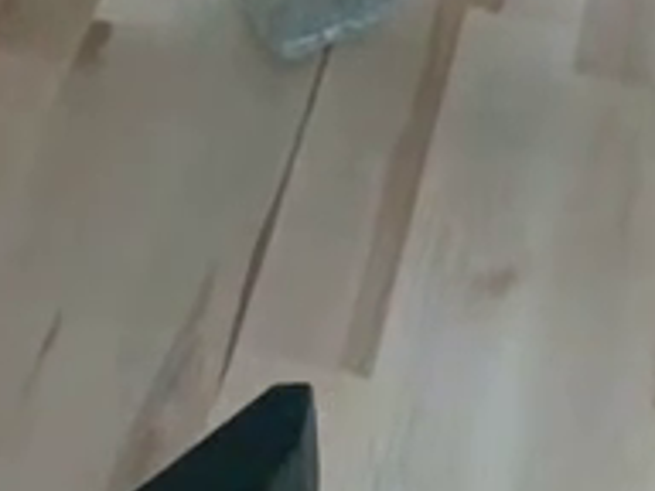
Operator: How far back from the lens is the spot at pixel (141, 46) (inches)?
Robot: 15.9 inches
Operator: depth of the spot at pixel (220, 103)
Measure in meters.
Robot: 0.393 meters
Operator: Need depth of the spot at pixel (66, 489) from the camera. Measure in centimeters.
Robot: 32.9 centimeters
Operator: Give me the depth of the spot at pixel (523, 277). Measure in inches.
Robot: 14.3 inches
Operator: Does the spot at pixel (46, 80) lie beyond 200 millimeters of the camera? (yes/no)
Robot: yes
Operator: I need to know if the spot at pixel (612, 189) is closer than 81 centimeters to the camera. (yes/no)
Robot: yes
